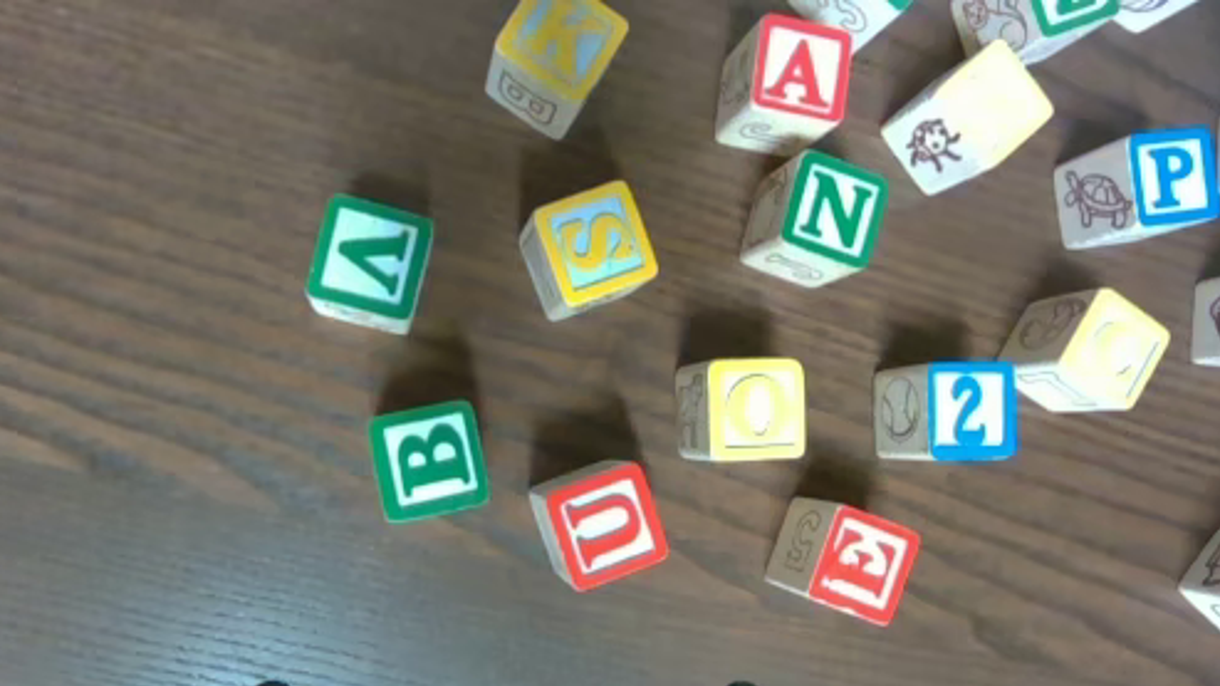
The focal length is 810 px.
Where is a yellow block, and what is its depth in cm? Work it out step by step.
Position in the image: (587, 224)
Edges: (578, 196), (615, 296)
Size in pixels = √((615 - 578)² + (296 - 196)²) = 107 px
Actual size ≈ 3.0 cm
Depth = focal length × actual size / size in pixels = 810 × 3.0 / 107 = 22.7 cm
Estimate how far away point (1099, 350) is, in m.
0.25
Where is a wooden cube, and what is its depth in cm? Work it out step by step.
Position in the image: (978, 112)
Edges: (935, 80), (999, 162)
Size in pixels = √((999 - 935)² + (162 - 80)²) = 104 px
Actual size ≈ 3.2 cm
Depth = focal length × actual size / size in pixels = 810 × 3.2 / 104 = 24.9 cm
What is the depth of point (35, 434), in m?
0.24
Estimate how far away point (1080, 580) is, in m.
0.28
